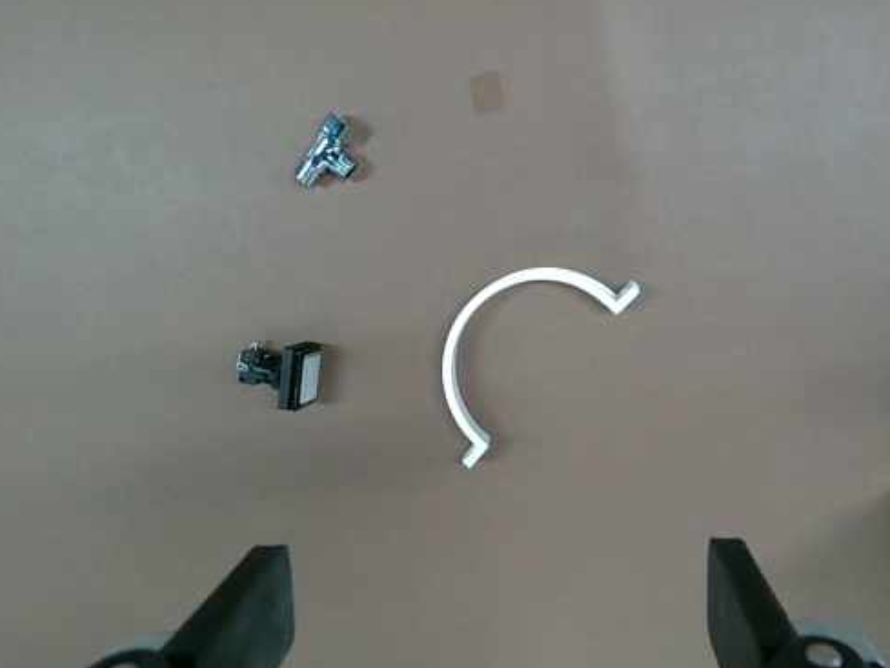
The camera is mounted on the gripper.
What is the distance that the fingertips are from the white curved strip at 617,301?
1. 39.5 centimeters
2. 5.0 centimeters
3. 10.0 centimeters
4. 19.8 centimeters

1

